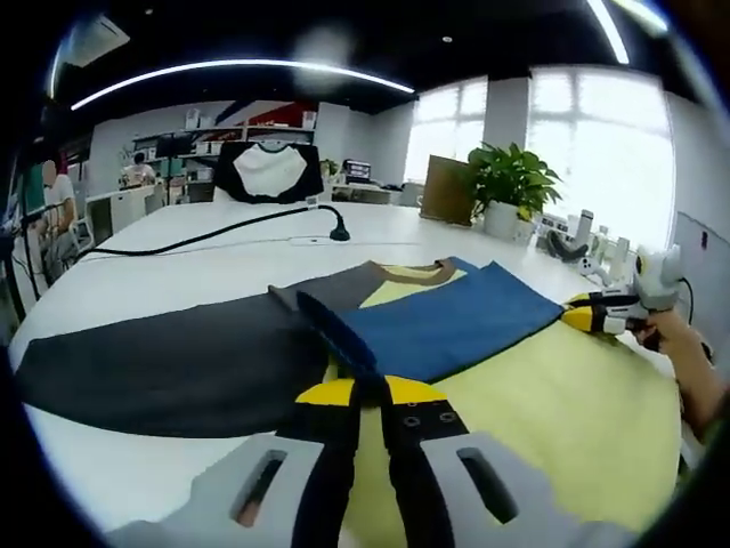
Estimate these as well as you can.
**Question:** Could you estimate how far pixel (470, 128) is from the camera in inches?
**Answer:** around 105.5 in

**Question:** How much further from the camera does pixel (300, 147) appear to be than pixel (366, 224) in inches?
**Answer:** around 13.1 in

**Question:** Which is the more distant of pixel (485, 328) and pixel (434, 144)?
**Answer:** pixel (434, 144)

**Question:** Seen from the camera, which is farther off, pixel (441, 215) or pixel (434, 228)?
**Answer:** pixel (441, 215)

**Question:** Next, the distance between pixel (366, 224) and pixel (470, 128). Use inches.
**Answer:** around 121.0 in

